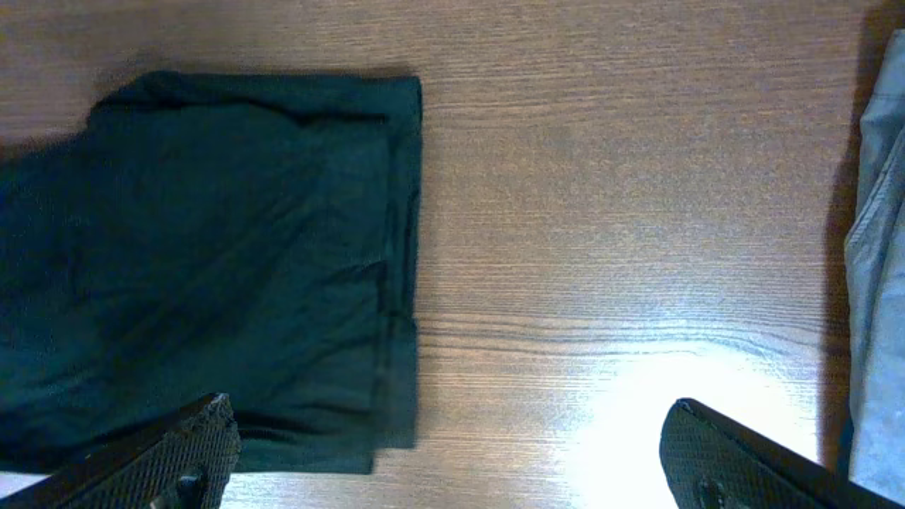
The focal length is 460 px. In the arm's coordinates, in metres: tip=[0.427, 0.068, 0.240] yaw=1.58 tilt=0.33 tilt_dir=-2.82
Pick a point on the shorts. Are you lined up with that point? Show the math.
Shorts: pixel (214, 255)
Going straight down, the gripper lands at: (486, 261)
Offset right in the picture ~ -0.217 m
Offset up in the picture ~ 0.001 m
Picture right, in the arm's axes = (cos(yaw), sin(yaw)) = (cos(1.58), sin(1.58)) = (-0.009, 1.000)
Picture up, in the arm's axes = (-sin(yaw), cos(yaw)) = (-1.000, -0.009)
Move = offset right * picture right + offset up * picture up = -0.217 * (-0.009, 1.000) + 0.001 * (-1.000, -0.009) = (0.001, -0.217) m
Goal = tip + move = (0.427, 0.068) + (0.001, -0.217) = (0.428, -0.149) m
Length of the move = sqrt(0.001**2 + (-0.217)**2) = 0.217 m
Lined up (within 0.02 m)? 0.217 >= 0.02, so no
